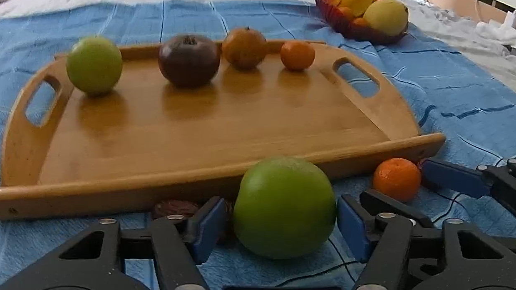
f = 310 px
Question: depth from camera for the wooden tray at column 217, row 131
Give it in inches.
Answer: 10.0 inches

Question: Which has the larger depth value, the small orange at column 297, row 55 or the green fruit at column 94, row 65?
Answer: the small orange

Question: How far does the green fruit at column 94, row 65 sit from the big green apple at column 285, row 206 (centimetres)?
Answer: 22.6 centimetres

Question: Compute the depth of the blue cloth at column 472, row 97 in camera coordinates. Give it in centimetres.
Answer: 41.1 centimetres

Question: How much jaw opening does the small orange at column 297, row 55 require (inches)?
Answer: 1.6 inches

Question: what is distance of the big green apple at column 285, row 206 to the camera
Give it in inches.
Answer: 5.9 inches

